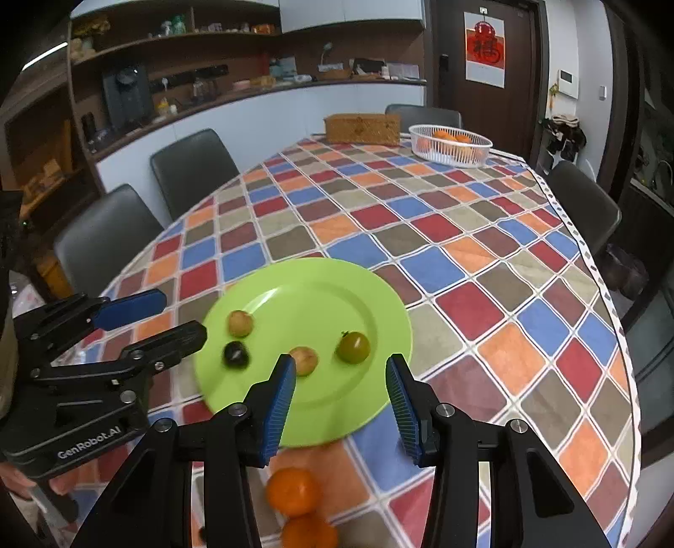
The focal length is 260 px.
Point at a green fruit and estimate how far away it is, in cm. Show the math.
Location: (354, 345)
Edge pixels: (339, 342), (369, 353)
Size in pixels = sqrt((369 - 339)^2 + (353 - 342)^2) = 32 px
Actual size ≈ 2.8 cm
Depth = focal length * actual size / size in pixels = 260 * 2.8 / 32 = 22.8 cm
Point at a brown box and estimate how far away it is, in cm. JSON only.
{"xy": [342, 128], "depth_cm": 75.9}
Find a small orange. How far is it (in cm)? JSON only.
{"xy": [293, 491], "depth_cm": 13.5}
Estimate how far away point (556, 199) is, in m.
0.48
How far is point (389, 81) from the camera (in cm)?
133.2
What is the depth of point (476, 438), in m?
0.06
